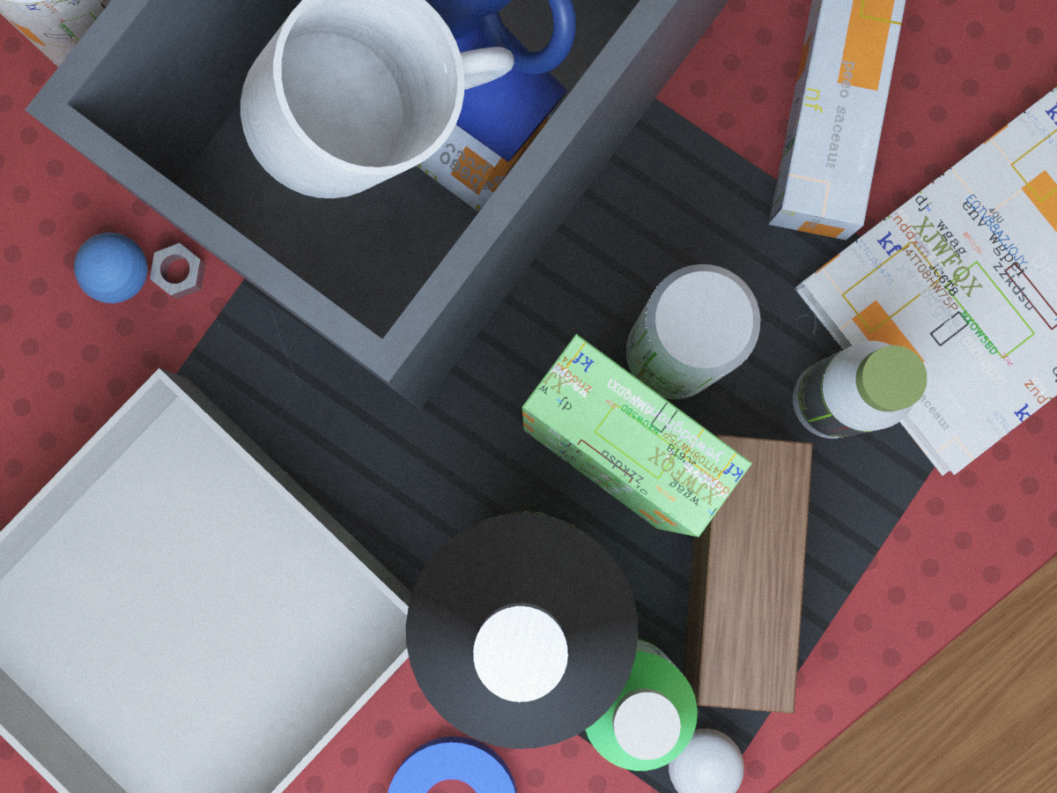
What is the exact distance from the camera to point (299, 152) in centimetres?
55.2

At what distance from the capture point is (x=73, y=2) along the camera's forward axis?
61.4cm

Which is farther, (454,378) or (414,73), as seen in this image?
(454,378)

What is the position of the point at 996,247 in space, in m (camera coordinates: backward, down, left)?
(-0.728, -0.082, -0.256)

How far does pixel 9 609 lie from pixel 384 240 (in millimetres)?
289

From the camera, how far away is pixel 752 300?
61.4 cm

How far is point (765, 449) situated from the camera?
672 millimetres

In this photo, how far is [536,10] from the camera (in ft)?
2.487

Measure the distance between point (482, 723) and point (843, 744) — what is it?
1241 mm

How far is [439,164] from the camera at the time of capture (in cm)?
69.8

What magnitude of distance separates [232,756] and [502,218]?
34.4cm

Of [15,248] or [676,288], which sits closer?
[676,288]

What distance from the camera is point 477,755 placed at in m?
0.710

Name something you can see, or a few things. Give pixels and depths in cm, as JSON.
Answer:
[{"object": "bottle", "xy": [859, 389], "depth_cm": 62.5}, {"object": "mug", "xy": [358, 92], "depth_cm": 63.0}]

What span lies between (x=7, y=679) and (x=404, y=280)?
1.005ft

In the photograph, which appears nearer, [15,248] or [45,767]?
[45,767]

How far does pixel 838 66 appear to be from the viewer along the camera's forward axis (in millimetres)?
716

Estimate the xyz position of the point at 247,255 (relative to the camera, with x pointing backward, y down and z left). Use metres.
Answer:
(-0.578, -0.061, 0.122)
